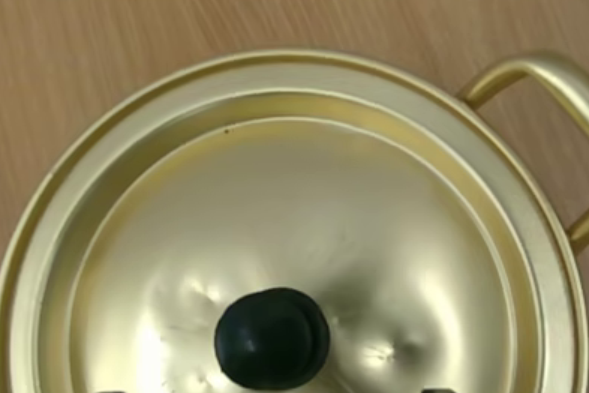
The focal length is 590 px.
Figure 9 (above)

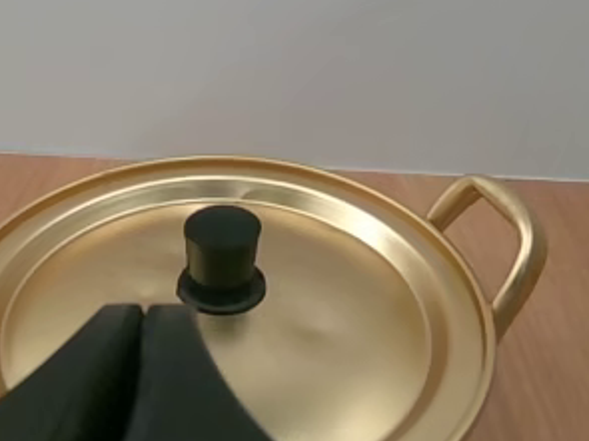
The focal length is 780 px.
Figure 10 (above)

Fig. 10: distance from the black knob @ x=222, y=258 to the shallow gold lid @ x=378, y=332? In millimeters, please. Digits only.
53
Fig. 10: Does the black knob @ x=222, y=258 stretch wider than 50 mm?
No
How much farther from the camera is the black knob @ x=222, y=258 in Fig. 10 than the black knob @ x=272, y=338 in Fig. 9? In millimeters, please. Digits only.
86
